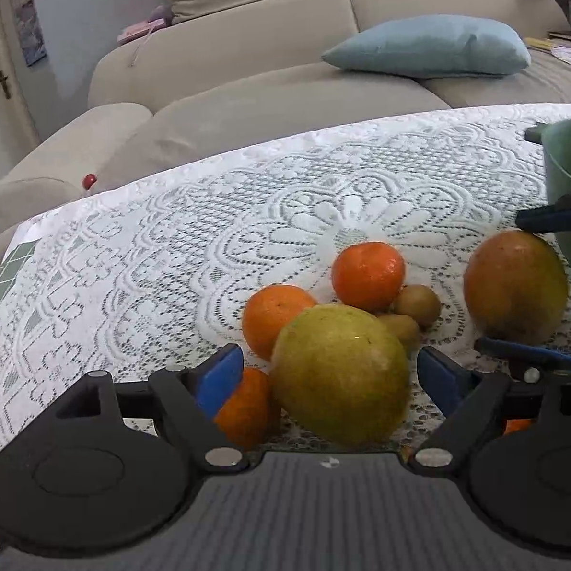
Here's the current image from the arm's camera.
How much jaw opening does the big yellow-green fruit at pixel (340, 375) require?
Around 6.0 centimetres, I'd say.

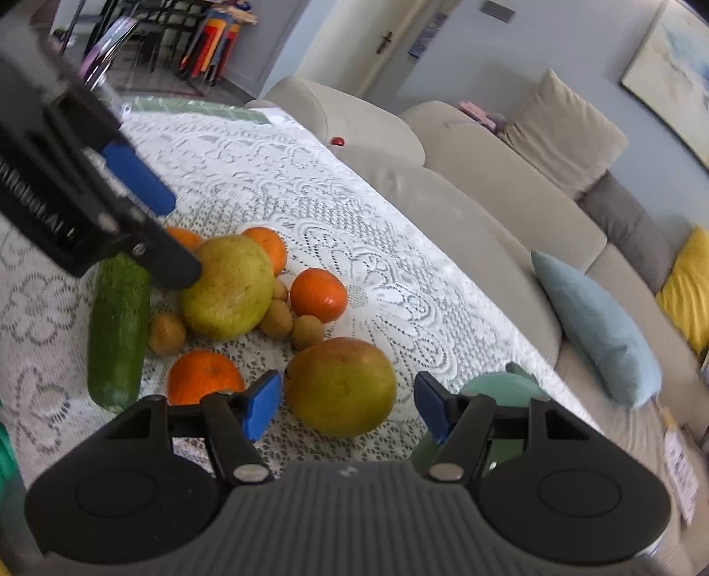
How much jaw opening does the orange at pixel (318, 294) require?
Around 4.5 centimetres, I'd say.

